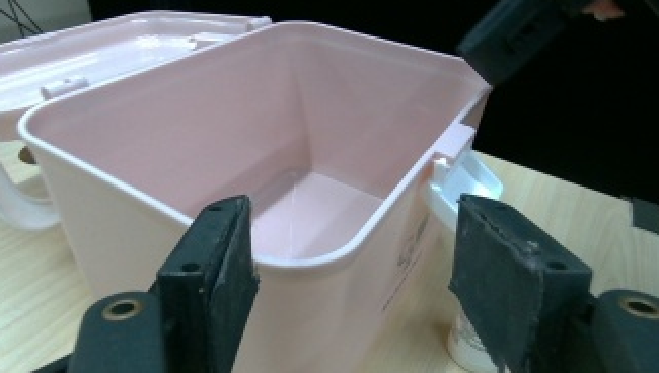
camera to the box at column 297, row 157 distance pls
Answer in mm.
About 379 mm.

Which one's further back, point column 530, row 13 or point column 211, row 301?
Point column 530, row 13 is deeper.

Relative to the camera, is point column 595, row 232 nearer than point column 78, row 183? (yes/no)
no

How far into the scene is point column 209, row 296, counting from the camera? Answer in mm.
The camera is 69 mm from point column 209, row 296.

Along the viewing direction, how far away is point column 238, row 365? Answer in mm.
About 169 mm.

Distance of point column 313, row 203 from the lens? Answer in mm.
The camera is 344 mm from point column 313, row 203.

